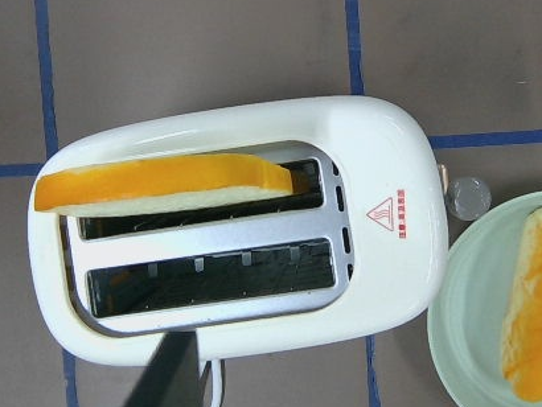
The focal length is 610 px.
Operator: Would a 30 centimetres advance of the TCP along its approach vector fall short of the toaster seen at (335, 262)? True or false?
Robot: false
Operator: The toaster sideways from the fingers: how far? [cm] Just the number. Use signs: + is right.
Robot: -1.3
